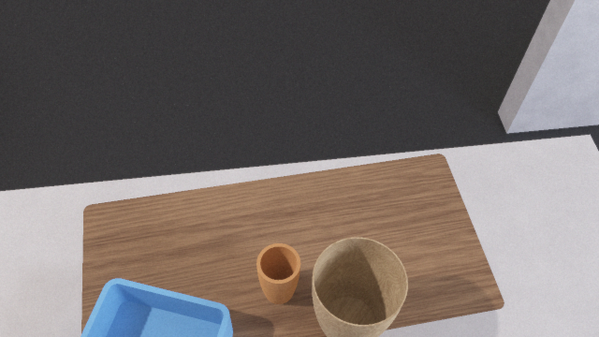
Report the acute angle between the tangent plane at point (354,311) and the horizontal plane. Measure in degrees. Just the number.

0

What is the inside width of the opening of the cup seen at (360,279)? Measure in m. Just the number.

0.09

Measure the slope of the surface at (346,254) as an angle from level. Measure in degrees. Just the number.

86

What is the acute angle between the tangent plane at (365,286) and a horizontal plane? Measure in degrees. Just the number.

78

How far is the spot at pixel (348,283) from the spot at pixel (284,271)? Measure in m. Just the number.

0.07

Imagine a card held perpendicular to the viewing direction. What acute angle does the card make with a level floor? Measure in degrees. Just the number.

35

